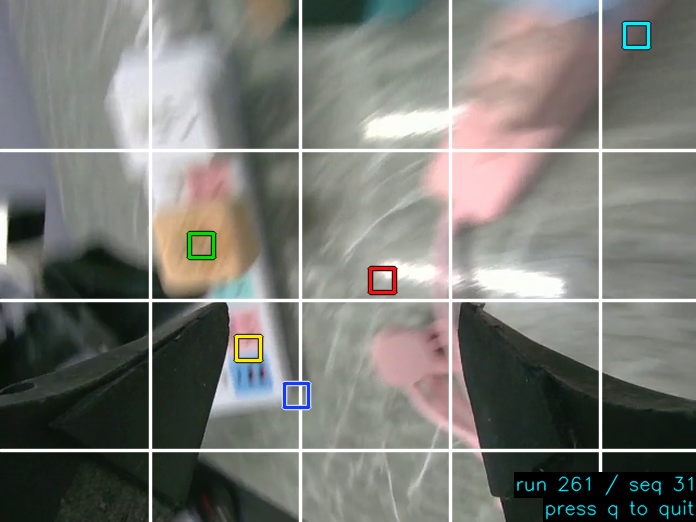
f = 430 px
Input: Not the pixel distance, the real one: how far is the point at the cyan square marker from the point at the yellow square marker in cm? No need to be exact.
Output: 32
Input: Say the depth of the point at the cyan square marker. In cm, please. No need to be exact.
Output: 19
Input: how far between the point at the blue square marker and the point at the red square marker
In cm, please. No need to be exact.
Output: 17
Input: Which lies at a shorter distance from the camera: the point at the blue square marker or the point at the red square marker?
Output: point at the red square marker
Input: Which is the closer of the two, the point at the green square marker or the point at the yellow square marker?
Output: point at the green square marker
